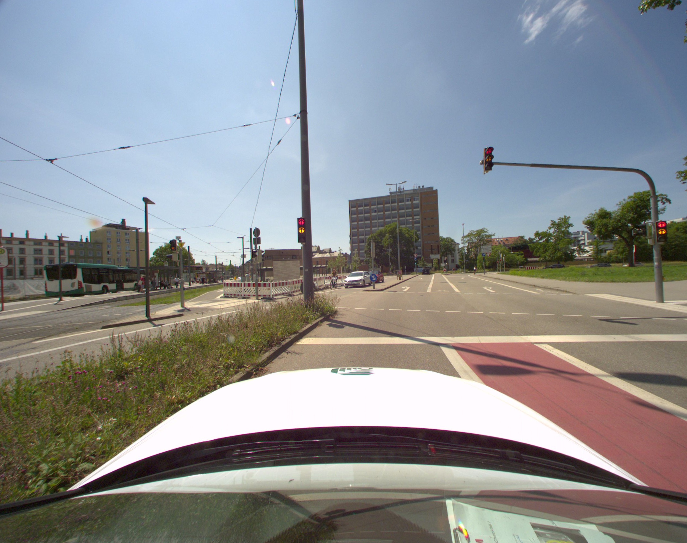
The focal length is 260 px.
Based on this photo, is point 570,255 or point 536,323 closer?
point 536,323

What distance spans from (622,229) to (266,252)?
2562 inches

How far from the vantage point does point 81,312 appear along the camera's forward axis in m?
13.8

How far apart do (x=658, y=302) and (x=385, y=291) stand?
12596mm

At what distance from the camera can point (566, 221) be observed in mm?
73762

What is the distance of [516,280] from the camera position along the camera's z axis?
25426 mm

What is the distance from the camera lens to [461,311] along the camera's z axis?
9.15m

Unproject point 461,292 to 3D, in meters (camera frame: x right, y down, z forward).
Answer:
(7.12, 1.41, 16.19)

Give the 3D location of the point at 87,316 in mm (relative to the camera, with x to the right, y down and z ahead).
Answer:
(-12130, 2116, 11952)

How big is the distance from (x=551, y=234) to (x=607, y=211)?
41453 millimetres

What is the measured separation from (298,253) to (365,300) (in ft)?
174

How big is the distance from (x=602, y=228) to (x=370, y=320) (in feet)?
164

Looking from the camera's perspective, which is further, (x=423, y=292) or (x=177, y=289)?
(x=177, y=289)

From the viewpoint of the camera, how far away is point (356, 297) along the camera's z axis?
48.9 feet

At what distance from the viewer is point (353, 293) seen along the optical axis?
1762 centimetres

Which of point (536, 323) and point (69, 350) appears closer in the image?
point (69, 350)

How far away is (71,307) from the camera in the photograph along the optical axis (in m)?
15.6

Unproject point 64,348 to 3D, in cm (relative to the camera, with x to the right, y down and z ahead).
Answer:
(-660, 181, 598)

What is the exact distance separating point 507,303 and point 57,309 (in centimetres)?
2395

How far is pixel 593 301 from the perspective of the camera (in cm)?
1101

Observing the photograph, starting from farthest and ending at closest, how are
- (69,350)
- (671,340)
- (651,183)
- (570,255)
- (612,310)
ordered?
(570,255)
(651,183)
(612,310)
(69,350)
(671,340)

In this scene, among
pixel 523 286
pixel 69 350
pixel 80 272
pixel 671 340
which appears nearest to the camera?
pixel 671 340

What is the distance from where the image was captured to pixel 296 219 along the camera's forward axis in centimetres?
827
